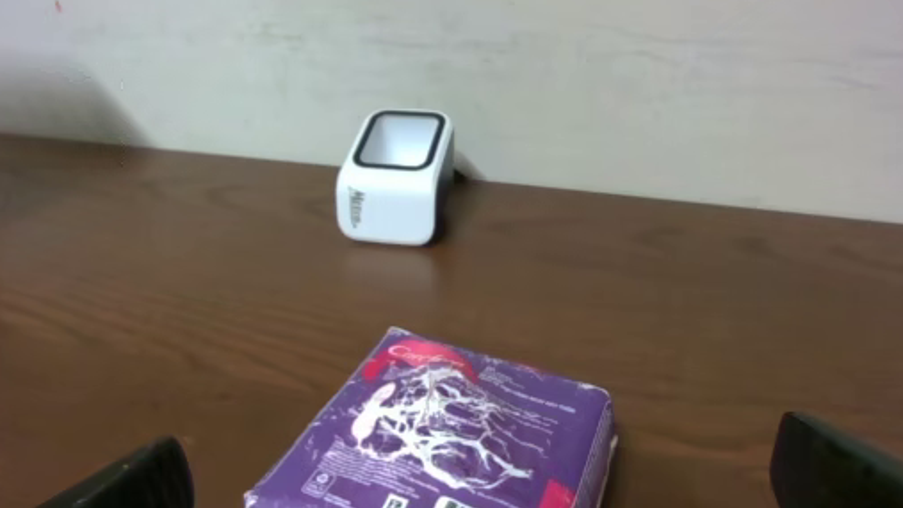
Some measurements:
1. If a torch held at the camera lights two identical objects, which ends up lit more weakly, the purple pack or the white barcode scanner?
The white barcode scanner.
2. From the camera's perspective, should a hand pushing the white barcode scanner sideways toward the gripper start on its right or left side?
Left.
